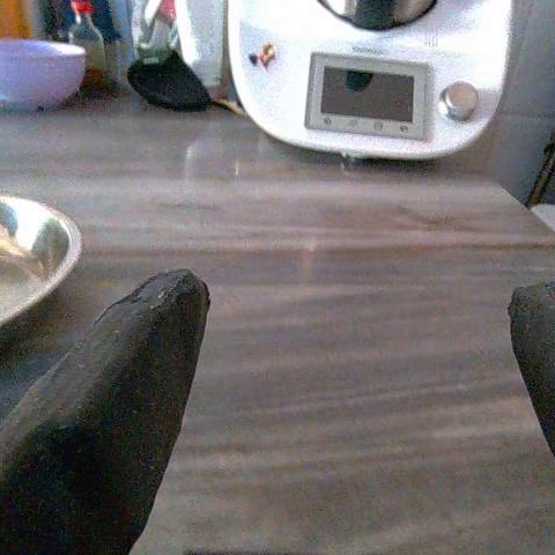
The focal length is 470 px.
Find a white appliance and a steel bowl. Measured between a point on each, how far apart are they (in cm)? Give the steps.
White appliance: pixel (406, 91), depth ≈ 46.2 cm
Steel bowl: pixel (13, 248), depth ≈ 23.1 cm
Offset across the image ≈ 29.2 cm
Depth offset = 46.2 - 23.1 = 23.1 cm
Straight-line distance = sqrt(offset across the image^2 + depth offset^2) = sqrt(29.2^2 + 23.1^2) = 37.2 cm
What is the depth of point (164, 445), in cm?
7.8
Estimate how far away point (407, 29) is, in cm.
47.9
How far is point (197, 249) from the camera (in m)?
0.29
